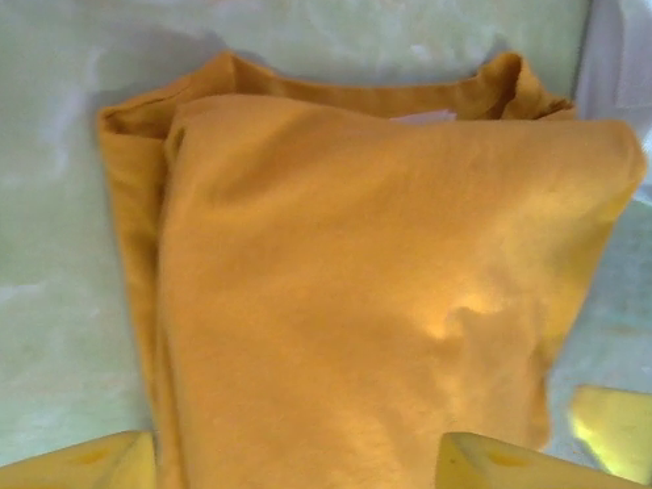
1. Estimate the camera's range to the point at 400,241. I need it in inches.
About 7.9 in.
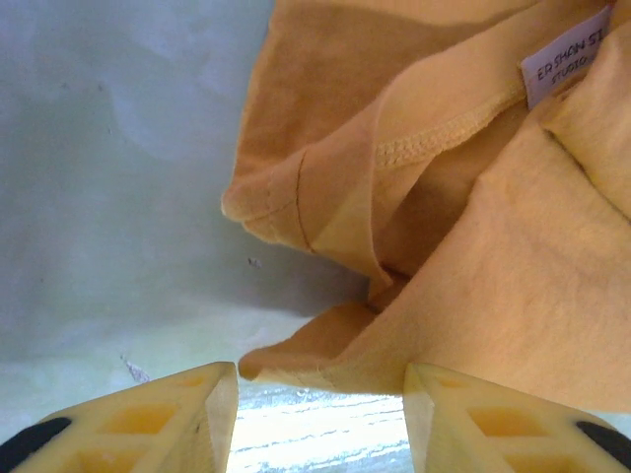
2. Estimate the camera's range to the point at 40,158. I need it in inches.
About 3.8 in.
